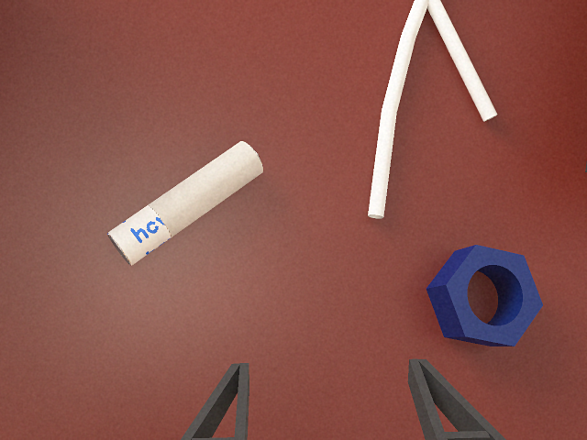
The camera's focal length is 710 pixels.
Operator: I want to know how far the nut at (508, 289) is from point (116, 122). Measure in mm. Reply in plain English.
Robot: The 3D distance between the nut at (508, 289) and point (116, 122) comes to 120 millimeters.
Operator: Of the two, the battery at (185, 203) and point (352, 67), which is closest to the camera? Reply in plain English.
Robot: Out of the battery at (185, 203) and point (352, 67), closest to the camera is the battery at (185, 203).
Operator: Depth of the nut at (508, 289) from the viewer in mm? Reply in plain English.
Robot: In camera coordinates, the nut at (508, 289) has a depth of 205 millimeters.
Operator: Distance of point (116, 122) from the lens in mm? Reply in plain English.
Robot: The distance from the camera to point (116, 122) comes out to 194 millimeters.
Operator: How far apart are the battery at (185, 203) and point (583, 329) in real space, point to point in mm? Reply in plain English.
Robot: The straight-line distance between the battery at (185, 203) and point (583, 329) is 126 millimeters.
